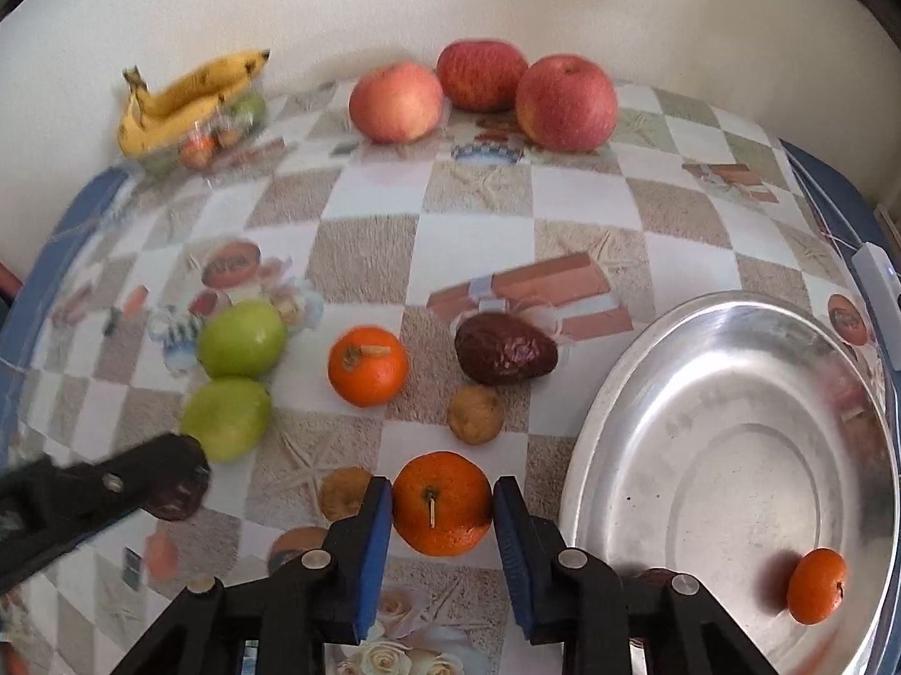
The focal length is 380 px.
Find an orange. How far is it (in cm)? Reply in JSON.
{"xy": [441, 483], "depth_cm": 12.0}
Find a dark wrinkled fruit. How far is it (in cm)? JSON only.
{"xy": [501, 350], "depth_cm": 14.8}
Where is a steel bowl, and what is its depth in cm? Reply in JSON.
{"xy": [733, 446], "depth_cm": 14.5}
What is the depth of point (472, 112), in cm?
25.9
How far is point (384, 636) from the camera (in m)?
0.138
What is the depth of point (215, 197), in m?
0.254
